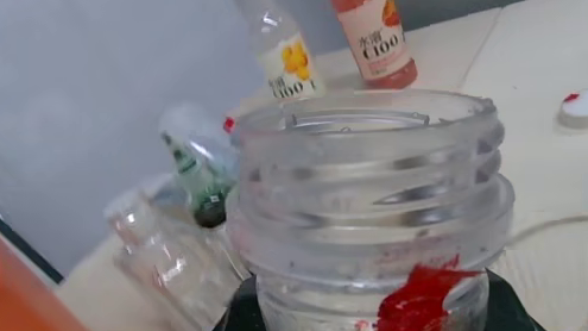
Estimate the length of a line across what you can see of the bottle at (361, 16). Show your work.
True span ≈ 6.6 cm
Edges: (342, 25), (395, 3)
Span in pixels = √((395 − 342)² + (25 − 3)²) = 57 px
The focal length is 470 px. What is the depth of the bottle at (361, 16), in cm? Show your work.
Distance from the camera = focal length × true span ÷ span in pixels = 470 × 6.6 ÷ 57 = 54.4 cm
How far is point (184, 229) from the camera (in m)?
0.317
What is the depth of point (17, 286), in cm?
25.7
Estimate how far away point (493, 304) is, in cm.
7.1
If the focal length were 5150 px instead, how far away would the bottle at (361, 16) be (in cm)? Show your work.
Distance from the camera = focal length × true span ÷ span in pixels = 5150 × 6.6 ÷ 57 = 596.3 cm
